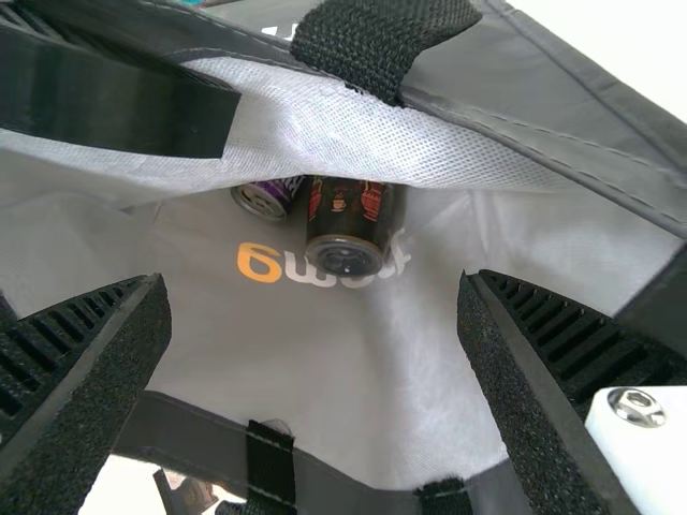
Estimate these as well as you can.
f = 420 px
Tell me which of the surface at (284, 382) and the surface at (120, 323) sits nearer to the lens. the surface at (120, 323)
Of the surface at (410, 440) and the surface at (278, 464), is the latter farther from the camera? nope
Does the gap between the lens and the surface at (302, 494) exceed 9.8cm? yep
Which is nearer to us in this shot, the surface at (158, 305) or the surface at (84, 168)? the surface at (158, 305)
